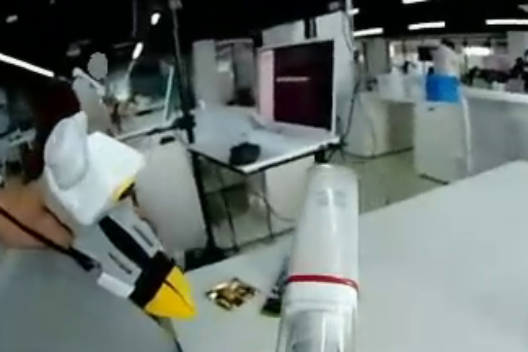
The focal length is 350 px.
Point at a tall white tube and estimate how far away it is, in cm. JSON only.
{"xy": [318, 313], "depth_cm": 11.2}
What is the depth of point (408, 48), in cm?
532.9
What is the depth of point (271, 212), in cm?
215.9
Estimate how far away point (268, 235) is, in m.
2.220
